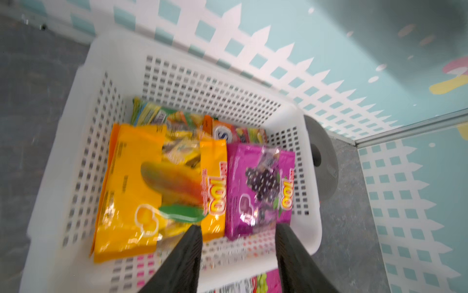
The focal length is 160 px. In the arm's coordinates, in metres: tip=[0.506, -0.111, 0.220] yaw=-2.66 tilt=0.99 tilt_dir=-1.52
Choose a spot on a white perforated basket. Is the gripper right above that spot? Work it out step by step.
White perforated basket: pixel (130, 66)
Spot straight below the gripper: (179, 224)
Gap right in the picture ≈ -0.088 m
Gap up in the picture ≈ 0.183 m
Picture right, in the arm's axes = (cos(yaw), sin(yaw)) = (cos(-2.66), sin(-2.66)) = (-0.886, -0.463)
Picture up, in the arm's axes = (-sin(yaw), cos(yaw)) = (0.463, -0.886)
Move = gap right * picture right + gap up * picture up = -0.088 * (-0.886, -0.463) + 0.183 * (0.463, -0.886) = (0.163, -0.121) m
Target = tip + move = (0.506, -0.111) + (0.163, -0.121) = (0.669, -0.232) m
Distance to move = sqrt(0.163^2 + (-0.121)^2) = 0.203 m
Lined up (within 0.02 m)? 0.203 >= 0.02, so no
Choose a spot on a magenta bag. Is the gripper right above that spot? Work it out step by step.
Magenta bag: pixel (260, 167)
Spot straight below the gripper: (179, 224)
Gap right in the picture ≈ 0.122 m
Gap up in the picture ≈ 0.078 m
Picture right, in the arm's axes = (cos(yaw), sin(yaw)) = (cos(-2.66), sin(-2.66)) = (-0.886, -0.463)
Picture up, in the arm's axes = (-sin(yaw), cos(yaw)) = (0.463, -0.886)
Move = gap right * picture right + gap up * picture up = 0.122 * (-0.886, -0.463) + 0.078 * (0.463, -0.886) = (-0.072, -0.126) m
Target = tip + move = (0.506, -0.111) + (-0.072, -0.126) = (0.434, -0.237) m
Distance to move = sqrt((-0.072)^2 + (-0.126)^2) = 0.145 m
Lined up (within 0.02 m)? 0.145 >= 0.02, so no
